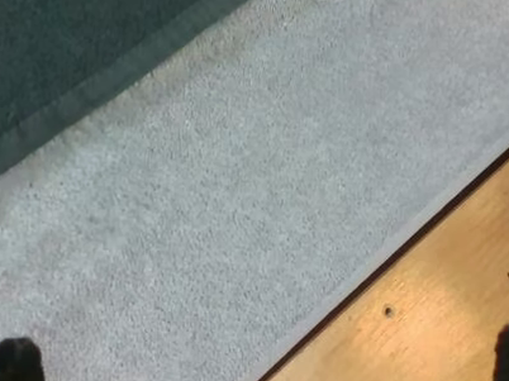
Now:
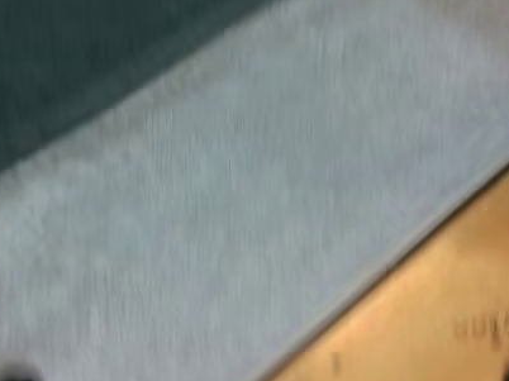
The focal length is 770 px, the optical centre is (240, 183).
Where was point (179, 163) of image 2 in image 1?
[217, 123]
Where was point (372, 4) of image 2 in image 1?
out of view
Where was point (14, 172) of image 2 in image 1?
[65, 138]
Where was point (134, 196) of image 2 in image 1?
[177, 155]
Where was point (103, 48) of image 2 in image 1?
[137, 22]
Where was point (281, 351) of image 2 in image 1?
[332, 294]
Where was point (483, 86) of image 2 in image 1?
out of view
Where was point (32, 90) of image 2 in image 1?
[75, 63]
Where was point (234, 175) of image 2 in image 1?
[272, 131]
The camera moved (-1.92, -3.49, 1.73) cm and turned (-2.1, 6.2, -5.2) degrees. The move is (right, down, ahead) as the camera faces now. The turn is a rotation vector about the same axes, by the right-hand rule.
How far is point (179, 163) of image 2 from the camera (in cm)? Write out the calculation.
Match in image 1: (217, 123)
Lens distortion: small
With the camera's turn undone = (217, 123) rotated by (2.1, -6.2, 5.2) degrees = (140, 88)
Disparity in y = 88 - 163 = -75 px
Pixels from centre = 88 - 183 = -95 px
Depth = (focal length · move down - pixels from centre · move ahead) / disparity = (770 · (-3.49) - (-95) · 1.73) / (-75) = (-2687.3 - (-164.35)) / (-75) = -2522.95 / (-75) = 33.6 cm
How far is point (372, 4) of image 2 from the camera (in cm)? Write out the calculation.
Match in image 1: out of view, so can't triangulate
Depth ≈ 40.8 cm
